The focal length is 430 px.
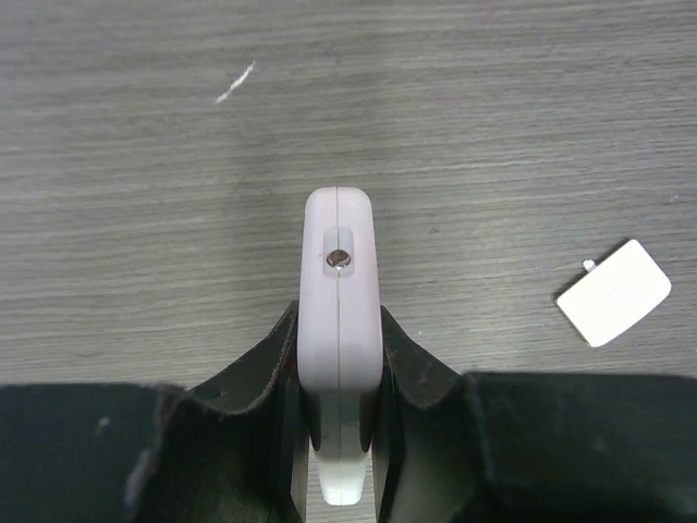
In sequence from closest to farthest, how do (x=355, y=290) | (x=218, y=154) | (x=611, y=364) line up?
(x=355, y=290), (x=218, y=154), (x=611, y=364)

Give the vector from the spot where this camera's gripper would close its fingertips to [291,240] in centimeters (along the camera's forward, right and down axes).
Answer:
(5.5, -2.4, -2.9)

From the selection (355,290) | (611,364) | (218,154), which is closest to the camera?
(355,290)

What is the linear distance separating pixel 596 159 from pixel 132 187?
8.66 inches

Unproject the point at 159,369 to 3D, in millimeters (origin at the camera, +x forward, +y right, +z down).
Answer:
(212, -95, 53)

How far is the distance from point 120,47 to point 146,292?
0.111 m

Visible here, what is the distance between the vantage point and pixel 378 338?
0.305 ft

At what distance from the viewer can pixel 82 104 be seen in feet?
0.625

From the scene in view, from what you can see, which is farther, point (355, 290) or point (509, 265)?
point (509, 265)

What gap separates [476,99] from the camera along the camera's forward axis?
0.197 meters

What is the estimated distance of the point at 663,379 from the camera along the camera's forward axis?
3.5 cm

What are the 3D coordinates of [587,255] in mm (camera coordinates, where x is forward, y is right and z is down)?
(210, 118, -4)

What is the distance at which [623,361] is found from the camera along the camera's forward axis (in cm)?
22.0

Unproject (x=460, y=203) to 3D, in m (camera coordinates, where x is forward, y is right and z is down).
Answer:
(0.204, 0.053, -0.029)

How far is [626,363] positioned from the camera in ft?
0.723

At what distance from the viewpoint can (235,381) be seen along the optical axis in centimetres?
8.6

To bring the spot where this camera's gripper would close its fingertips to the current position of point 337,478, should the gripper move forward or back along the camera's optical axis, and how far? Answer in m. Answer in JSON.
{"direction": "back", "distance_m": 0.027}

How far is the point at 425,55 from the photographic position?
0.193 m

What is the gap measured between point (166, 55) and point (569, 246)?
0.209m

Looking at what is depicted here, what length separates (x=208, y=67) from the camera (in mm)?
190

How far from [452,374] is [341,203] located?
50 mm

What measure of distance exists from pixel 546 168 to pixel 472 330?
8.6 cm

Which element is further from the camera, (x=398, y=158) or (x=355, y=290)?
(x=398, y=158)

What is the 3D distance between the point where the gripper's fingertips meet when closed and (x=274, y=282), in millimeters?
67

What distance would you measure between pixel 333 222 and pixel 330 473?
2.77 inches

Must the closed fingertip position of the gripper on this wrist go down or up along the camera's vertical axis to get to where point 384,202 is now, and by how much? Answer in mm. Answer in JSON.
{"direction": "up", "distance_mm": 47}

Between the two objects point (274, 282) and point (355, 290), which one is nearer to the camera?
point (355, 290)
